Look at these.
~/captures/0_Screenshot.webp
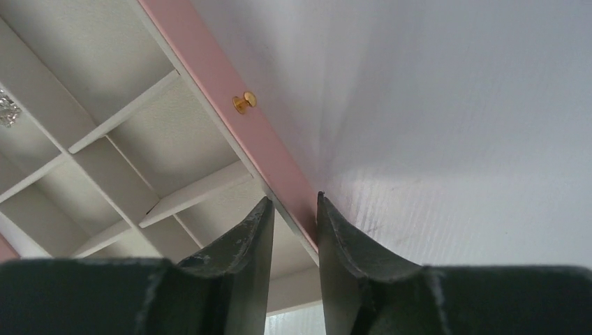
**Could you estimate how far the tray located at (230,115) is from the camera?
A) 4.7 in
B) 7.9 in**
A

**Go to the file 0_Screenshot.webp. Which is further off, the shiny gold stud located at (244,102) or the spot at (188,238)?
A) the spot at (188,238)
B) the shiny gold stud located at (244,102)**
A

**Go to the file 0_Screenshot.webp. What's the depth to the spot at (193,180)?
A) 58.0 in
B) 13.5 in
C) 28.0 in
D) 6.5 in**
D

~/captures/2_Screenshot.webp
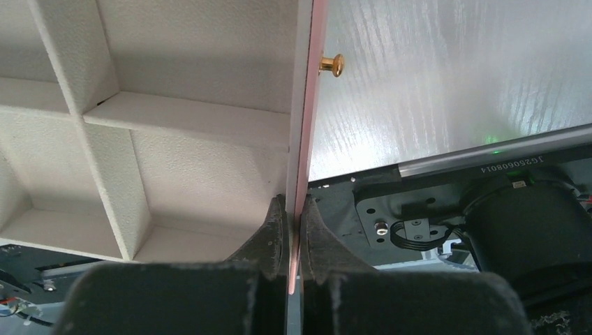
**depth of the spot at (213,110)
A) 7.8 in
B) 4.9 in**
B

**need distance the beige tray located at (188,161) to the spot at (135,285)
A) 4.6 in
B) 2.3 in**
A

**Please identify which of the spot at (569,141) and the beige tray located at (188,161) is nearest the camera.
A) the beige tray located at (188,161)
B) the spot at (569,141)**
A

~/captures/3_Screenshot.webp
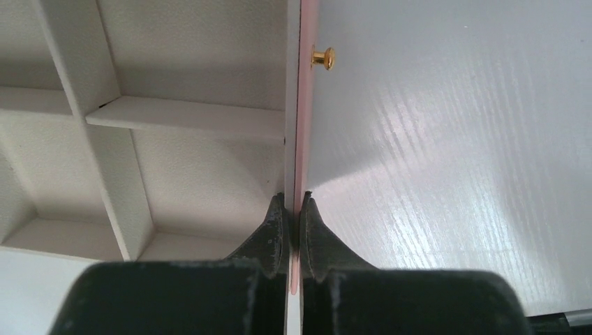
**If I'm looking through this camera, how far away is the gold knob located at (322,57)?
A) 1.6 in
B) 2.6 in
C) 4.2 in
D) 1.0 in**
C

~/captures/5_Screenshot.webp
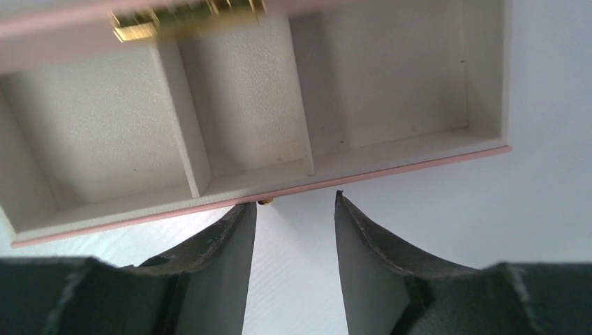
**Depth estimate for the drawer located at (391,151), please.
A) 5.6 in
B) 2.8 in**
A

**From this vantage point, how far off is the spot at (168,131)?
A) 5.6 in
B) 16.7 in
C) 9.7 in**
A

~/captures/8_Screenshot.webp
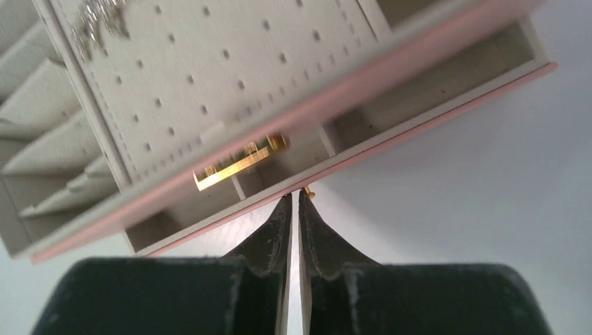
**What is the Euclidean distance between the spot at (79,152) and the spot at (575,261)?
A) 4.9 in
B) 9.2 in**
B

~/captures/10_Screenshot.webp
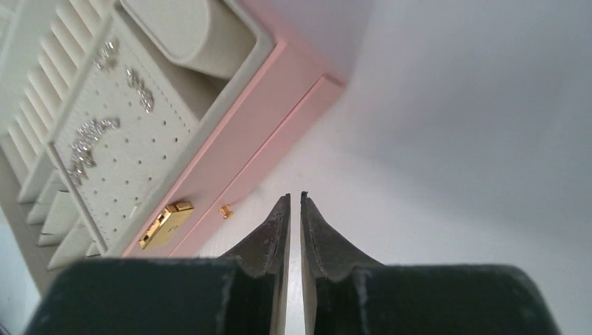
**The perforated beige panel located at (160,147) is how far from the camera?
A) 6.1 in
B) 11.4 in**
A

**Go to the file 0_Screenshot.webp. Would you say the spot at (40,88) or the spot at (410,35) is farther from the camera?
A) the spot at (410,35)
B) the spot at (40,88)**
B

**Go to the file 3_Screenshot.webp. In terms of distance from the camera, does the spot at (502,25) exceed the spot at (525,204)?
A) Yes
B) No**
B

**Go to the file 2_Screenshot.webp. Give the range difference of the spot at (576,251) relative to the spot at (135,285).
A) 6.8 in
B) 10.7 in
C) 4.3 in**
C

